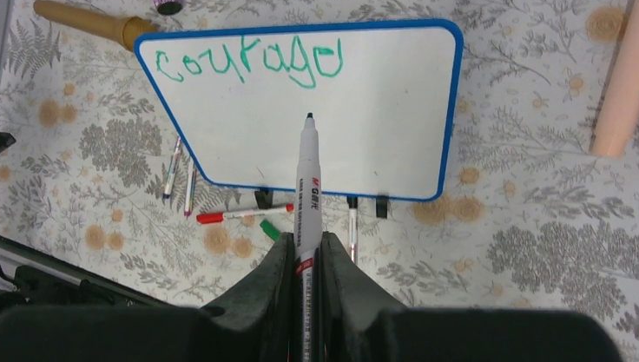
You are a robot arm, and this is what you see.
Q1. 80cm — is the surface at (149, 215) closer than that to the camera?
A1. Yes

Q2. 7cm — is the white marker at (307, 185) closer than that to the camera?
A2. No

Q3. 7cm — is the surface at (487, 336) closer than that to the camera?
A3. Yes

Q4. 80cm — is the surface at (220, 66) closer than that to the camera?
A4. Yes

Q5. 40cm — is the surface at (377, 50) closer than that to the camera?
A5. Yes

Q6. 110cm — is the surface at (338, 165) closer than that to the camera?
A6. Yes

